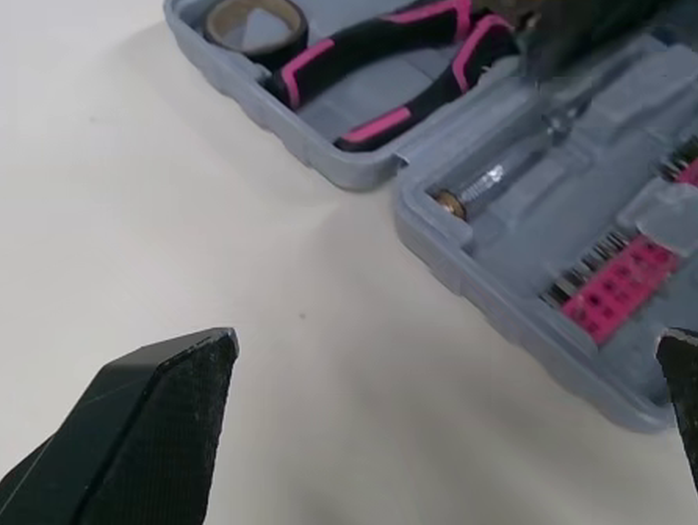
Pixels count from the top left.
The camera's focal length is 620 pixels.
<question>quick check: the spot at pixel (608,422) or the case at (517,240) closer to cam?</question>
<answer>spot at pixel (608,422)</answer>
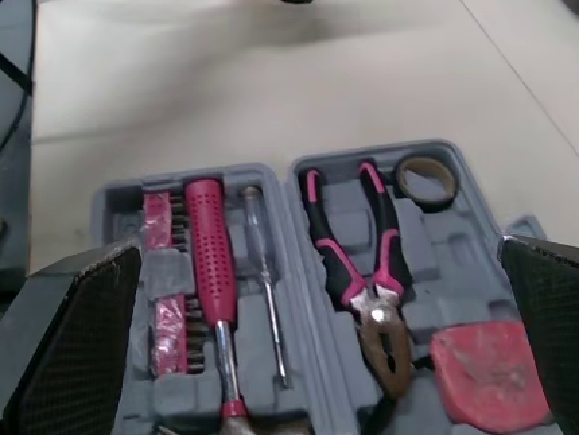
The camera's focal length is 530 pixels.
<question>quick check: the tape roll at (426,175) or the spot at pixel (544,362) closer to cam?</question>
<answer>spot at pixel (544,362)</answer>
